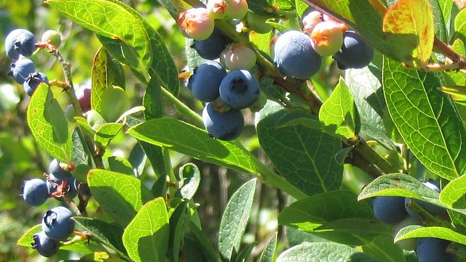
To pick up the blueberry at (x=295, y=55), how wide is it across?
1cm

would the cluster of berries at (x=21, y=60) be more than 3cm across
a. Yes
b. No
b

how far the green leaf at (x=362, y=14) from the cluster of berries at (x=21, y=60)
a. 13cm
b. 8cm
a

